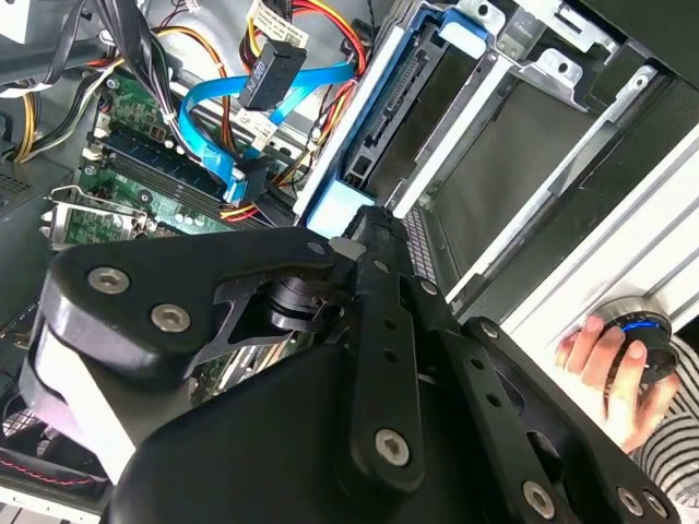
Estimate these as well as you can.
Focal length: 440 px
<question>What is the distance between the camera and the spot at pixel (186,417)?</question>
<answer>6.1 centimetres</answer>
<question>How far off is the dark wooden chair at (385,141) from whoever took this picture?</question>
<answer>not in view</answer>
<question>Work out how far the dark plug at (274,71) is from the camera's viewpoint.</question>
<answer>13.7 centimetres</answer>
